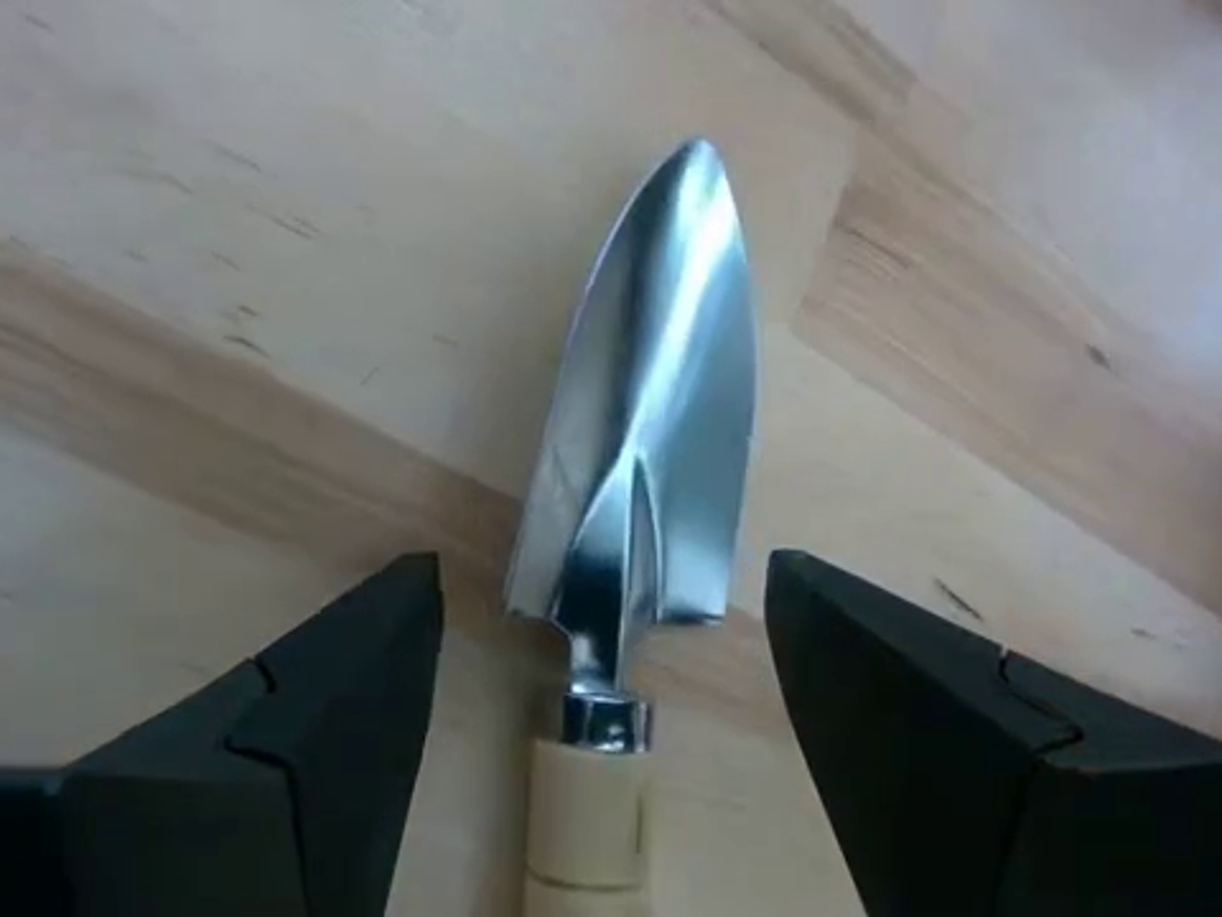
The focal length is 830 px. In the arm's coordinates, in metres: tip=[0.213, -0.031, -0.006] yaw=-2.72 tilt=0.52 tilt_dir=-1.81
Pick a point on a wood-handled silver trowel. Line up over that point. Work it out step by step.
Wood-handled silver trowel: pixel (640, 459)
Where the gripper would land: (620, 596)
Error right in the image ≈ 0.002 m
Error up in the image ≈ 0.018 m
Image right, in the arm's axes = (cos(yaw), sin(yaw)) = (cos(-2.72), sin(-2.72)) = (-0.912, -0.409)
Image up, in the arm's axes = (-sin(yaw), cos(yaw)) = (0.409, -0.912)
Move = error right * image right + error up * image up = 0.002 * (-0.912, -0.409) + 0.018 * (0.409, -0.912) = (0.006, -0.017) m
New position = tip + move = (0.213, -0.031) + (0.006, -0.017) = (0.219, -0.048) m
Length of the move = sqrt(0.006^2 + (-0.017)^2) = 0.018 m
Lined up to begin with (within 0.02 m)? 0.018 < 0.02, so yes
